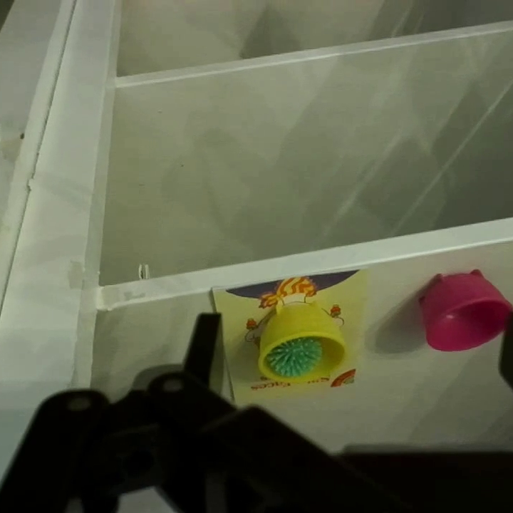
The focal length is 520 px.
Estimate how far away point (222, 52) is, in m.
0.80
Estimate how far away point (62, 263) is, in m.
0.32
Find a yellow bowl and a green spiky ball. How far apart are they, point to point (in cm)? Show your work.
Yellow bowl: pixel (301, 324), depth ≈ 32.9 cm
Green spiky ball: pixel (295, 356), depth ≈ 34.0 cm
Offset in the image plane ≈ 2.3 cm
Depth offset = 34.0 - 32.9 = 1.1 cm
Distance = √(offset in the image plane² + depth offset²) = √(2.3² + 1.1²) = 2.5 cm
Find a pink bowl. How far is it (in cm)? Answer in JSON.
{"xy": [452, 306], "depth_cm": 33.4}
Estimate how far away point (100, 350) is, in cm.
35.6
